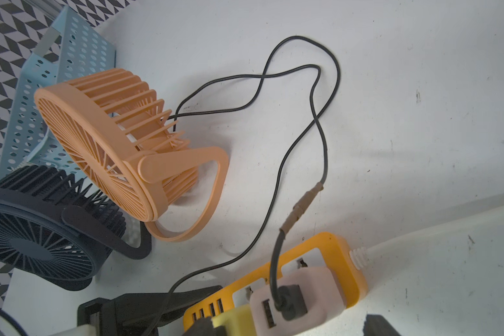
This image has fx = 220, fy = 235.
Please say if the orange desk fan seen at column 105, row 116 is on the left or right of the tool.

left

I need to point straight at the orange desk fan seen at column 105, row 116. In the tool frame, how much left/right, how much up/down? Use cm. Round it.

left by 13 centimetres, up by 7 centimetres

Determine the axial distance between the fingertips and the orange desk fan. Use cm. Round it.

roughly 11 centimetres

